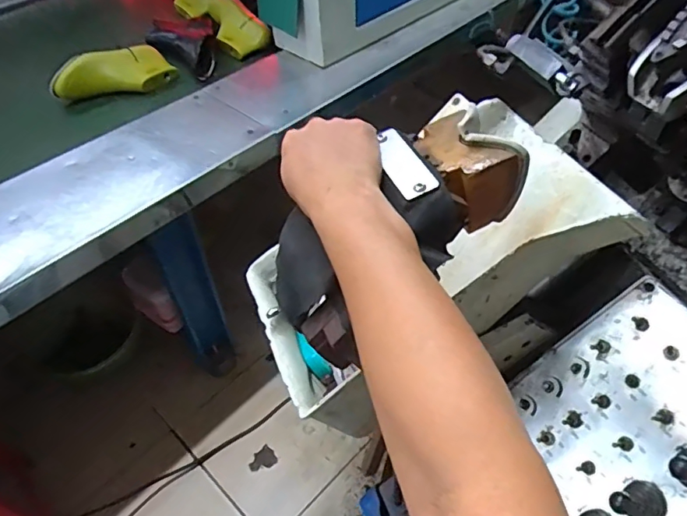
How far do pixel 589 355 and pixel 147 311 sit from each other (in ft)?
3.615

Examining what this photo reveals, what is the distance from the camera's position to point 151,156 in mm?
908

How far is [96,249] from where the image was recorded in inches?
31.45

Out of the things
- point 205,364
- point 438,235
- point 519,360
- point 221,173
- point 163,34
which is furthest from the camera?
point 205,364

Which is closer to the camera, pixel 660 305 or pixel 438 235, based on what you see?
pixel 438 235

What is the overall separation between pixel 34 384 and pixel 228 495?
0.552m

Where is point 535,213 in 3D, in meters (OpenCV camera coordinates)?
(0.226, -0.052, 0.601)

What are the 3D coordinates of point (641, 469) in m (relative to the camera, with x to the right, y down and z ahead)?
(0.319, 0.227, 0.547)

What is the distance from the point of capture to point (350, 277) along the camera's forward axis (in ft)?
1.178

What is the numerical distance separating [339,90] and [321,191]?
77.4 centimetres

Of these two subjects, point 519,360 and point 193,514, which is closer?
point 519,360

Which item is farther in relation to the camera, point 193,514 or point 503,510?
point 193,514

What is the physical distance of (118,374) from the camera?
1.364 metres

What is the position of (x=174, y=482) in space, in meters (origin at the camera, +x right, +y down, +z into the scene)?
(-0.417, 0.555, 1.259)

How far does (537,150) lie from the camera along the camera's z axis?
0.627m

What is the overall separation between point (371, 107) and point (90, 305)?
2.809ft

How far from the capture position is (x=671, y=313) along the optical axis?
0.565 metres

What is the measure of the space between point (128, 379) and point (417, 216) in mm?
1213

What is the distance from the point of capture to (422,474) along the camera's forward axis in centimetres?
26.3

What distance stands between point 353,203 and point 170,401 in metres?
1.199

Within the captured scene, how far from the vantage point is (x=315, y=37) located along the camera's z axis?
1.038 m

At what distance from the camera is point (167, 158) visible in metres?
0.916

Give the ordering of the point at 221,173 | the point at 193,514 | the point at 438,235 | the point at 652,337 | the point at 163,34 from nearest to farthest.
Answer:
the point at 438,235, the point at 652,337, the point at 221,173, the point at 163,34, the point at 193,514
